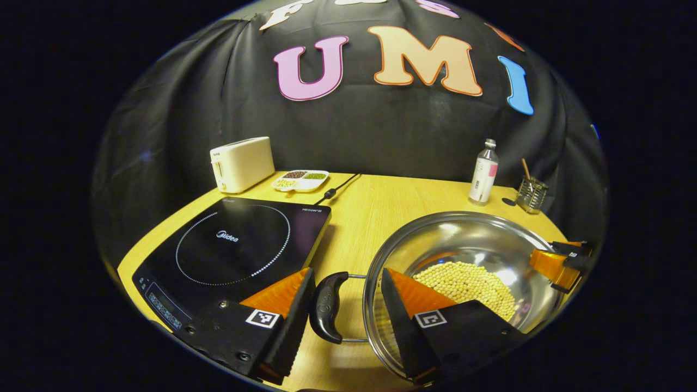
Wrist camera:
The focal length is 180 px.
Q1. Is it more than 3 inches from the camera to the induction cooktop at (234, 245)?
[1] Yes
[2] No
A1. 1

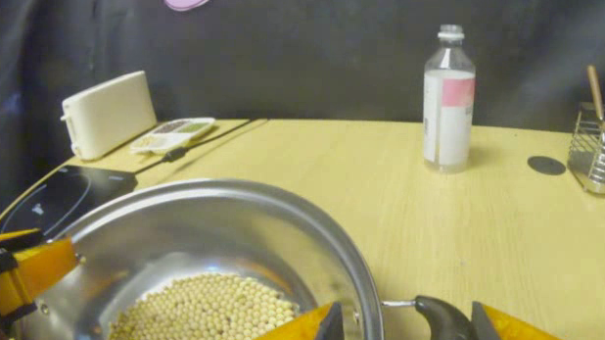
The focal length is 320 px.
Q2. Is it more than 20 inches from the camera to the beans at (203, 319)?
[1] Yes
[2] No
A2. 2

